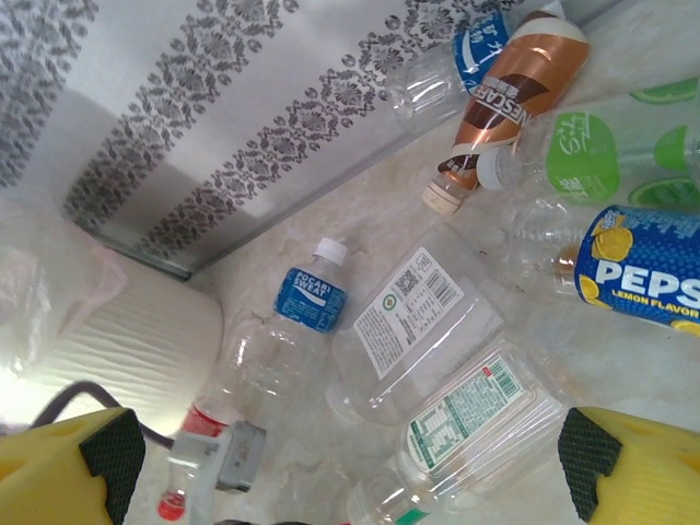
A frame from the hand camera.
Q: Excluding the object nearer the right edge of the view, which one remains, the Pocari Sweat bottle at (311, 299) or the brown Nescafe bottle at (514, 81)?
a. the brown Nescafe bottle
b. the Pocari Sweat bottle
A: b. the Pocari Sweat bottle
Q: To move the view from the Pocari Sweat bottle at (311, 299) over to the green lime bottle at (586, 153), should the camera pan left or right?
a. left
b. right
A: b. right
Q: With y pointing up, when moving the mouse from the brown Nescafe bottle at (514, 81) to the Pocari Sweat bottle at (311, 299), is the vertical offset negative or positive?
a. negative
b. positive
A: a. negative
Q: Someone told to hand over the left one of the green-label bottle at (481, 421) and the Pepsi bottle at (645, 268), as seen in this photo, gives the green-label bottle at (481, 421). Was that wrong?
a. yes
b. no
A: b. no
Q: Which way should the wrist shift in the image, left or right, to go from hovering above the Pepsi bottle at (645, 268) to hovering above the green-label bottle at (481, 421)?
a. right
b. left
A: b. left
